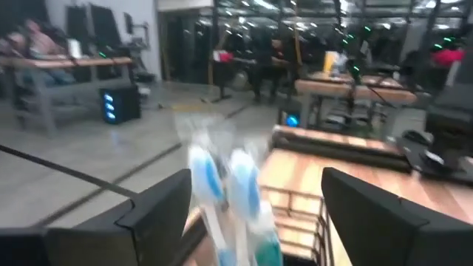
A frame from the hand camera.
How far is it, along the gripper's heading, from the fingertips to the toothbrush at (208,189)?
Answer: 2.2 centimeters
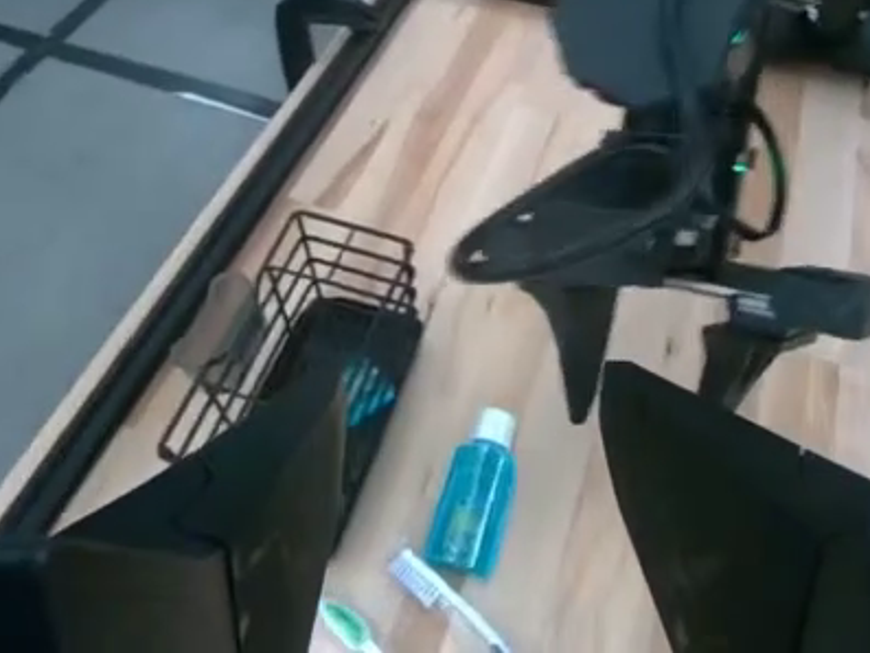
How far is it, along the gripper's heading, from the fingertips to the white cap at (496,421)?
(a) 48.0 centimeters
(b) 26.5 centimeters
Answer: (b)
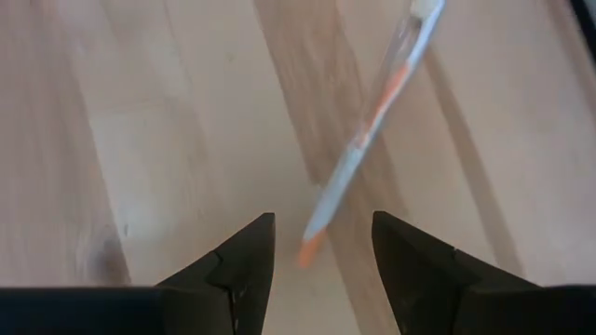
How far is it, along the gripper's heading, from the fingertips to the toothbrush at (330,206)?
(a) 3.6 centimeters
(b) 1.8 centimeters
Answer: (a)
